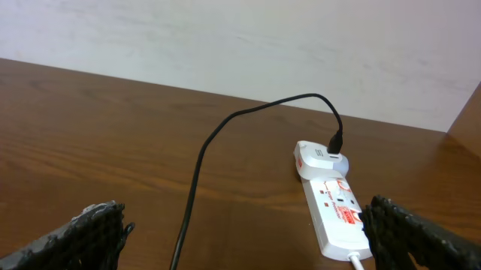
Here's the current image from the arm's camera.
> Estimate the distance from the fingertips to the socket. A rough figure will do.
about 242 mm
